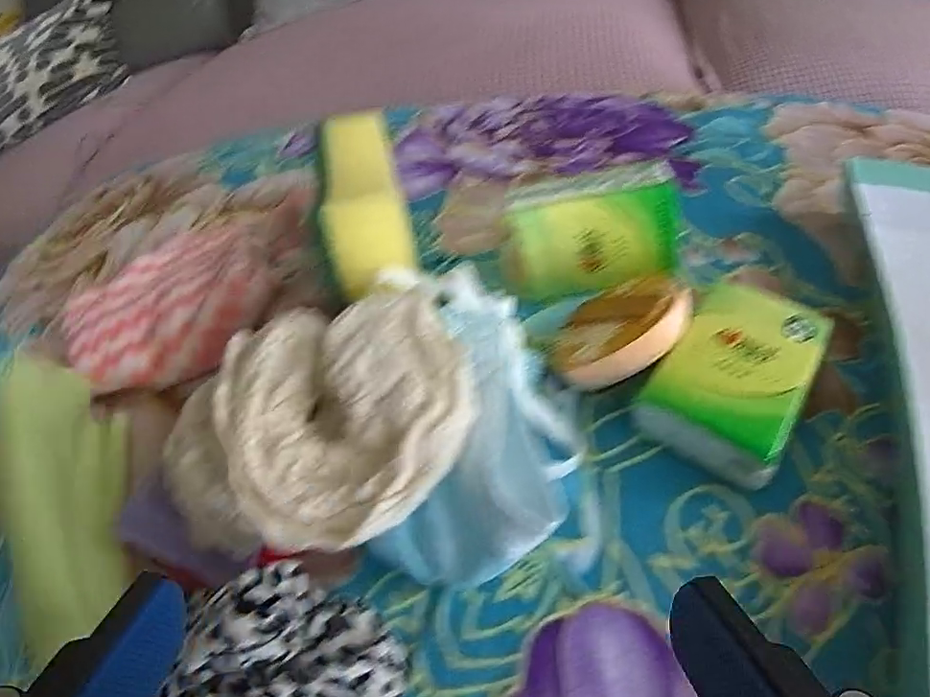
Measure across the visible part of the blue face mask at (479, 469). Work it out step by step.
True size ≈ 8.8 cm
Opposite edges: (456, 586), (513, 301)
Size in the image = √((513 − 456)² + (586 − 301)²) = 291 px
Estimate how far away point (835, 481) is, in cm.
15.2
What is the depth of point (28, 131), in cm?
91.7
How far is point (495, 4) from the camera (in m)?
0.52
